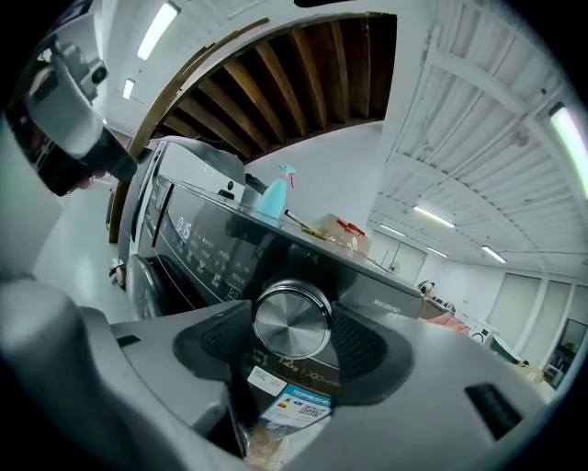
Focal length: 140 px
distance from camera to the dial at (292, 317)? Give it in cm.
8.5
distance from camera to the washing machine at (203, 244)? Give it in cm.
12.0
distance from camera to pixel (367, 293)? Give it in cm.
9.0
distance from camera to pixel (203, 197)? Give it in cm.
12.9
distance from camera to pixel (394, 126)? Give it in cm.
121.8
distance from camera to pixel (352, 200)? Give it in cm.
161.2
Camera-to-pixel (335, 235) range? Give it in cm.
92.5
